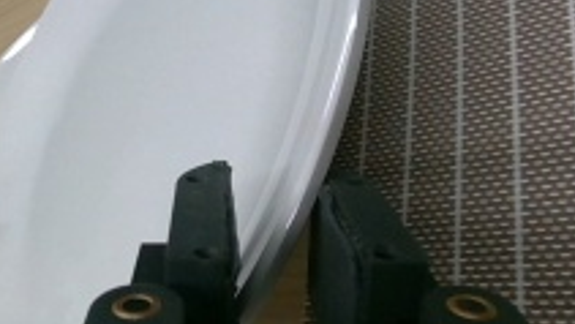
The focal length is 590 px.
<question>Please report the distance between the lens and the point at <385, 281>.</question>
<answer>0.074 m</answer>
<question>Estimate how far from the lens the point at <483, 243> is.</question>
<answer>0.133 m</answer>
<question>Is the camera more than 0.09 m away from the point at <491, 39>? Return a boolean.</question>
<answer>true</answer>
